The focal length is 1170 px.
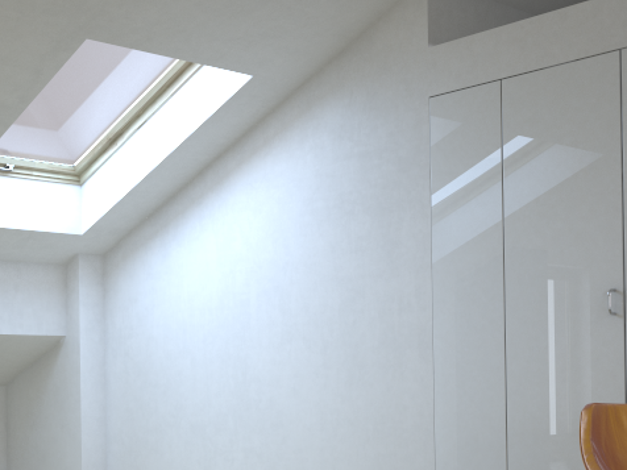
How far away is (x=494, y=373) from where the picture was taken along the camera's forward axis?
557 centimetres

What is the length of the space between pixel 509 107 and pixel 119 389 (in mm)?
3469

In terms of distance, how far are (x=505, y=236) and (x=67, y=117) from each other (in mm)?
2869

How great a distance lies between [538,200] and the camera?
18.0 feet

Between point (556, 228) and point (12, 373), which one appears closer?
point (556, 228)

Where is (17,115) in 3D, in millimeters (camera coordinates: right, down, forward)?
(-1536, -614, 6173)

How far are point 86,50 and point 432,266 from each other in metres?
2.25

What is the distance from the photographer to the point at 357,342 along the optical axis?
624 cm

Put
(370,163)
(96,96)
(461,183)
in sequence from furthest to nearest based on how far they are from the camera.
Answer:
(96,96) > (370,163) > (461,183)

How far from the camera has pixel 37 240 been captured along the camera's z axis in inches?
296

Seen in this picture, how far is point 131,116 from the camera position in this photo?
719 cm

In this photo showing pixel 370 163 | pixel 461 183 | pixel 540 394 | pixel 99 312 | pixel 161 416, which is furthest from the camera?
pixel 99 312

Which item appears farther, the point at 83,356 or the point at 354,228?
the point at 83,356

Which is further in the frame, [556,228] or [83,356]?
[83,356]

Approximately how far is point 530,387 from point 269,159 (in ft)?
7.31

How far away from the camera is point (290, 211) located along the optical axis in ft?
22.0

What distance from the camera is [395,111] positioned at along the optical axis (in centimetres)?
618

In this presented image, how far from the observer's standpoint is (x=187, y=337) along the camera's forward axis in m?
7.28

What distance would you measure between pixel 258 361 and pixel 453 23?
2.17 meters

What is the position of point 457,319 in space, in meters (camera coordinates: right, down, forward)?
(0.71, 0.42, 5.77)

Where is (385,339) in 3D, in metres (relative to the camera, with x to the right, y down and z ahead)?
(0.38, 0.54, 6.10)

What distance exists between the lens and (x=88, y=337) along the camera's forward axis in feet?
25.7

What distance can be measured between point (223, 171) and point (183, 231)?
19.8 inches
